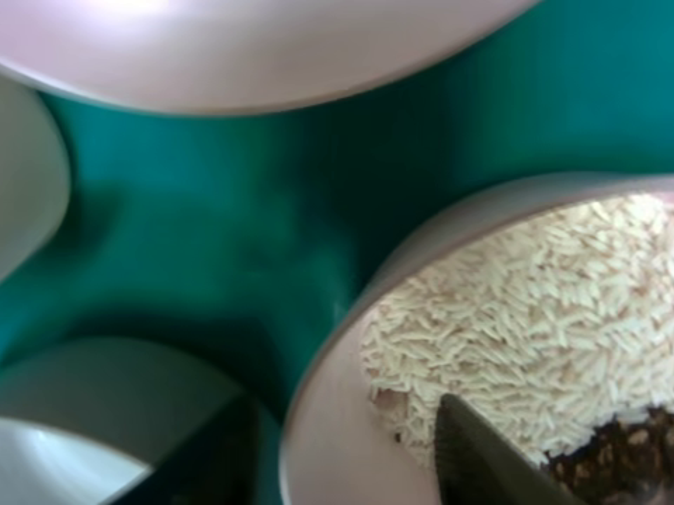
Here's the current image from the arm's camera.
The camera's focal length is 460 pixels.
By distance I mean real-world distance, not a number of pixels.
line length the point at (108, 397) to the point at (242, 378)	4.3 cm
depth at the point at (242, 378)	13.9 cm
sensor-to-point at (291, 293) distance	12.5 cm
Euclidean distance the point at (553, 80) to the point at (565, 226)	3.2 cm
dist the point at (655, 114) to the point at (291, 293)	9.6 cm
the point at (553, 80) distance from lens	9.7 cm
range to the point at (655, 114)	9.8 cm
